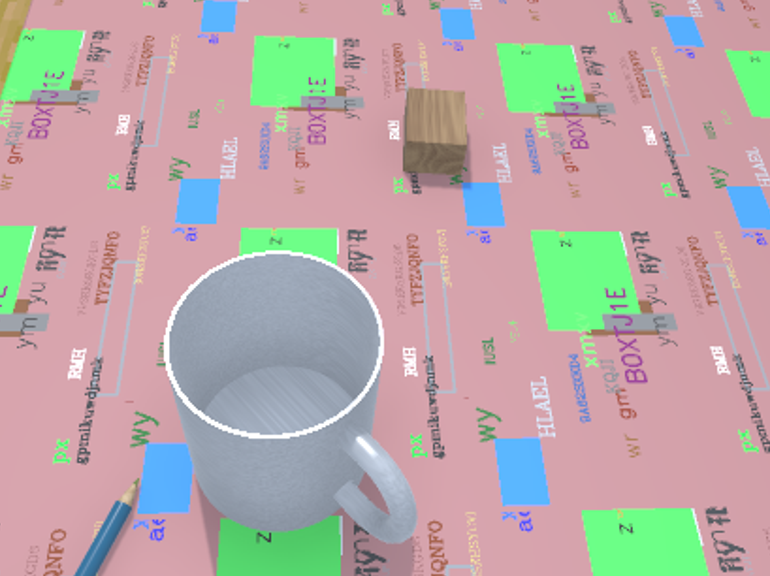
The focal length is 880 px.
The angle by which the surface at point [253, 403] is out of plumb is 90°.
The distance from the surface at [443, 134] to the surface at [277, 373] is 6.4 inches.
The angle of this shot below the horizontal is 55°.
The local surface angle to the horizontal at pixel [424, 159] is 90°.
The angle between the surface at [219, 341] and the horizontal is 90°.
